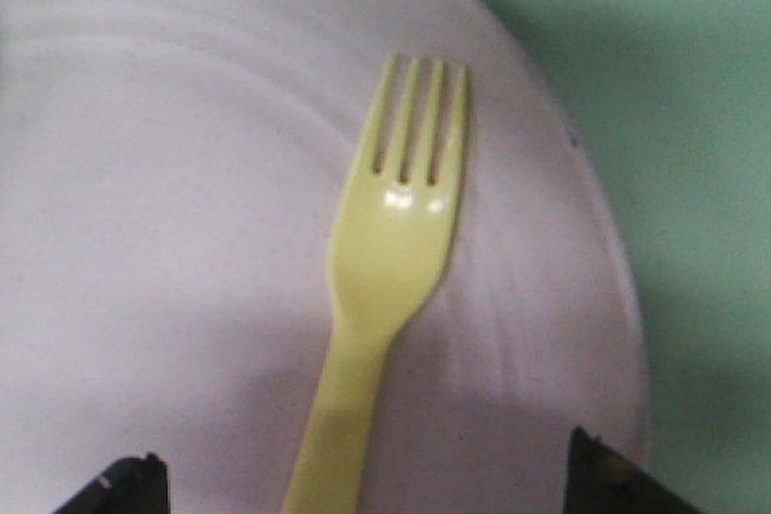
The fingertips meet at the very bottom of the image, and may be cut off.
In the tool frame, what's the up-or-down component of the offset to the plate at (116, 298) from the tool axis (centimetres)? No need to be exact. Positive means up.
2
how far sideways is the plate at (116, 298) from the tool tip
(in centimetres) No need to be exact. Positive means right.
-6
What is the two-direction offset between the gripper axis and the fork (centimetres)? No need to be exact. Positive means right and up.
(1, 4)
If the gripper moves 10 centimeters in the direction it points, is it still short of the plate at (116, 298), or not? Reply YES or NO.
NO
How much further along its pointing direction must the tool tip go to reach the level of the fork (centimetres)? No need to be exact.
5
